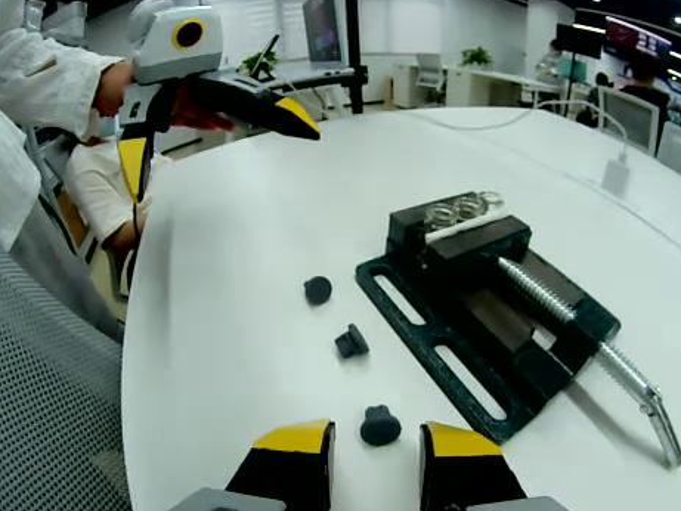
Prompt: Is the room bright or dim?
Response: Bright

Prompt: From the camera, how far is the table at (250, 239)?
Response: 10.9 in.

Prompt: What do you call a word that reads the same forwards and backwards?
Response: It is called a palindrome.

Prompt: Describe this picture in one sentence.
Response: A black vise and three small dark plugs sit on a white table in an office, with one yellow-tipped gripper in the foreground and another held by a person at the upper left.

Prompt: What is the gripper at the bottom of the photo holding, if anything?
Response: Nothing; its jaws are open around a small dark plug.

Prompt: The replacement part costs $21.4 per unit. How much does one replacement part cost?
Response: One replacement part costs $21.4.

